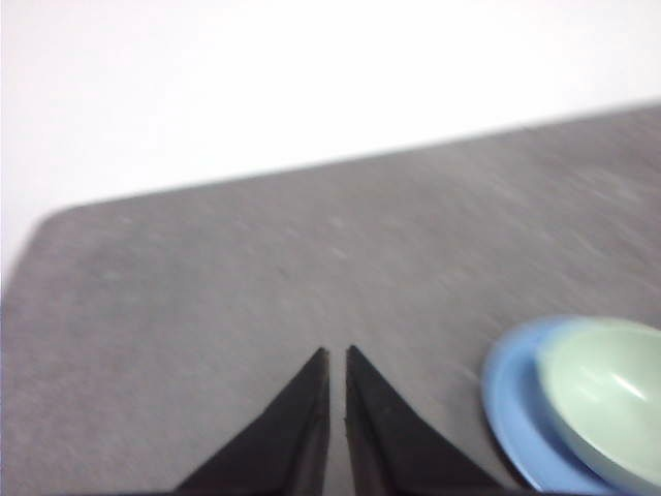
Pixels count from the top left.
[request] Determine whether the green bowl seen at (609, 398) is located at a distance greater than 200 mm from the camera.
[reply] yes
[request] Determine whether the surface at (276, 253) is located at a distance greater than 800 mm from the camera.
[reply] no
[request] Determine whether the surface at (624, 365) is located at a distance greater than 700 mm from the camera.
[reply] no
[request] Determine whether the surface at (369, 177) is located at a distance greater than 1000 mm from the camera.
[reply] no
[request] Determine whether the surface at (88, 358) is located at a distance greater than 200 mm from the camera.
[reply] yes
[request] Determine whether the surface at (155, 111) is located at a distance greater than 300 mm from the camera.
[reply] yes
